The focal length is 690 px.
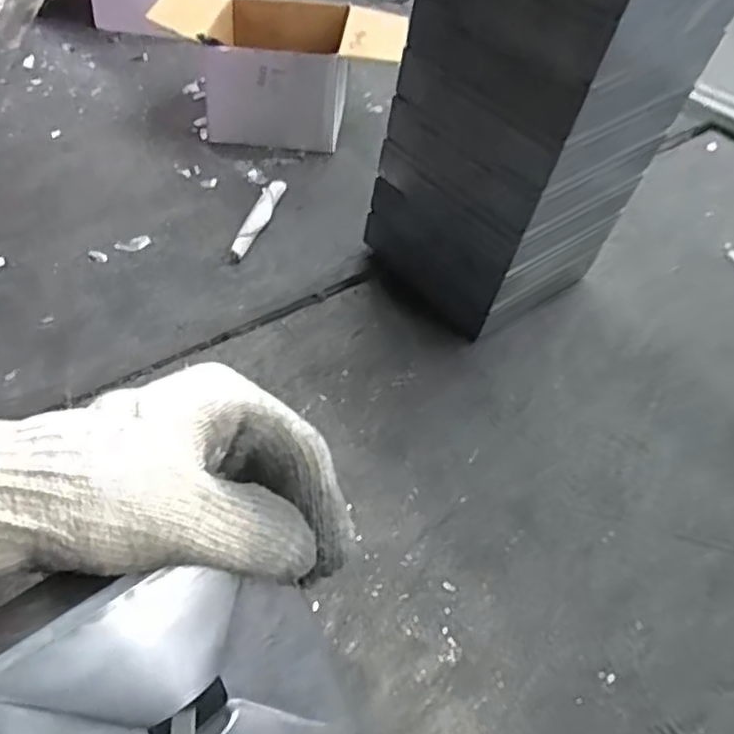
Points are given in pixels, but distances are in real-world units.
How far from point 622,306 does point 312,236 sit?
257 mm

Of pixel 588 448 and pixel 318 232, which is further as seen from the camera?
pixel 318 232

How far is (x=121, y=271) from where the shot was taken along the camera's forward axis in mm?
540

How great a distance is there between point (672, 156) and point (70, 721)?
70.7cm

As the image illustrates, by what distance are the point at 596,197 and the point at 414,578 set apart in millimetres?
280

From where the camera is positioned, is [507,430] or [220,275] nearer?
[507,430]

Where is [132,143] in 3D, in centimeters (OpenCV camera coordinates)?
(-23.7, -22.5, 65.5)

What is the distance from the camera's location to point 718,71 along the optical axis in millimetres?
837

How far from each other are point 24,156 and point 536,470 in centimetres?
55.0

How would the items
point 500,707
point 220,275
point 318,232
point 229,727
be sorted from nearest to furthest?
point 229,727 < point 500,707 < point 220,275 < point 318,232

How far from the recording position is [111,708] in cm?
24.0

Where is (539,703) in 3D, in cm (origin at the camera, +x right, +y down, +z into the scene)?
(8.1, 16.5, 36.2)

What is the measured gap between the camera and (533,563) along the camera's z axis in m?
0.42

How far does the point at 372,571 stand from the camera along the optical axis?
0.40 metres

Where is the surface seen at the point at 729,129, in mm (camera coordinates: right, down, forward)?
(363, -246, 771)

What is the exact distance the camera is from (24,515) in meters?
0.23

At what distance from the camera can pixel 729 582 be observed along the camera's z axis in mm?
425

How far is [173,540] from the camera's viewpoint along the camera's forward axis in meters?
0.24

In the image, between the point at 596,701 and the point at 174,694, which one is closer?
the point at 174,694

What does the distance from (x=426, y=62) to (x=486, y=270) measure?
0.469 ft

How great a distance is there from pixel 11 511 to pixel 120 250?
366 millimetres

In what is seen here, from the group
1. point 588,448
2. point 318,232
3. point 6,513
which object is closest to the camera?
point 6,513

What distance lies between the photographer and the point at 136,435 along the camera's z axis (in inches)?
9.75
